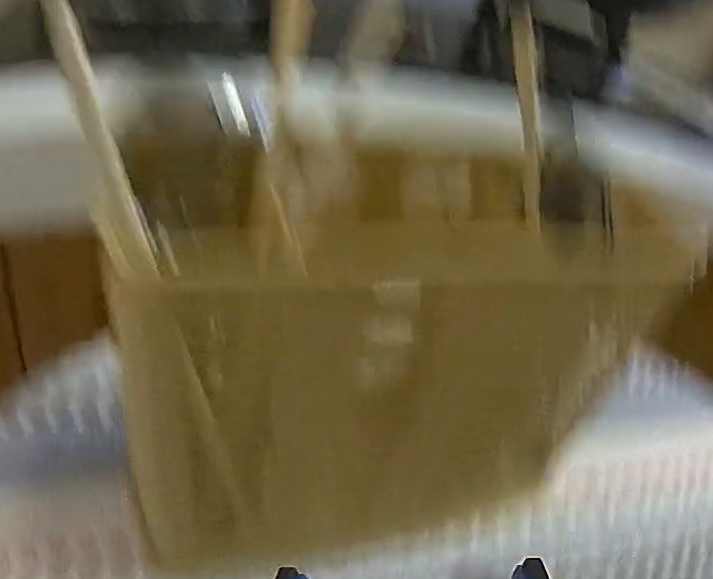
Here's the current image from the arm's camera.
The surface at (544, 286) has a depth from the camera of 16 centimetres.
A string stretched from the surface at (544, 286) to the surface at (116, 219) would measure 11 centimetres.
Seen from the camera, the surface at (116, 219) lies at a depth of 13 centimetres.
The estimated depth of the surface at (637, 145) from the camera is 43 centimetres.
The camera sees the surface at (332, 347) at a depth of 15 centimetres.
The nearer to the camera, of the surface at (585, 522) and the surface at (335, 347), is the surface at (335, 347).
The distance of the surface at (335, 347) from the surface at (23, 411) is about 18 centimetres.
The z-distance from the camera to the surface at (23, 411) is 25 centimetres.
